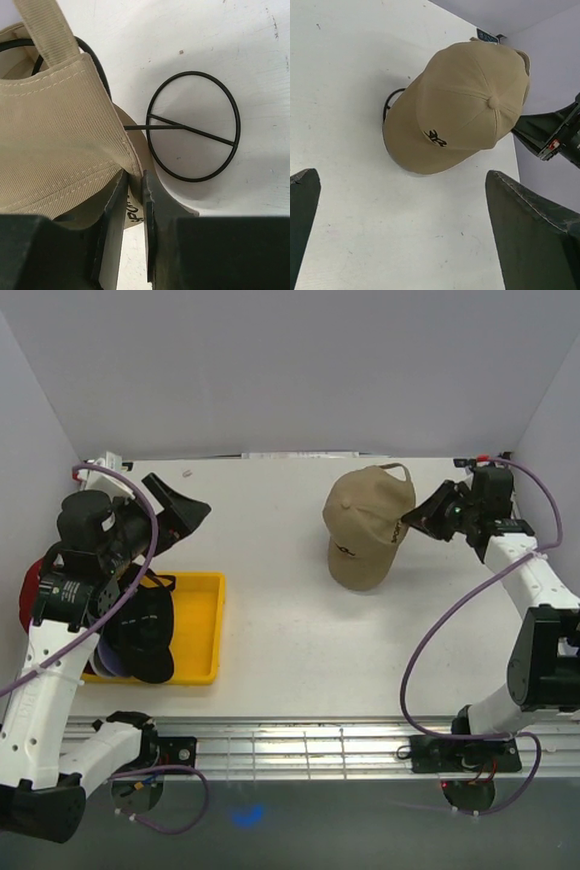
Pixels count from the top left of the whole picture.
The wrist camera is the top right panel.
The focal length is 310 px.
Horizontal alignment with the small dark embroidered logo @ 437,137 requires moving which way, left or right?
right
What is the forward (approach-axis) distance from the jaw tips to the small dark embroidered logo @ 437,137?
~230 mm
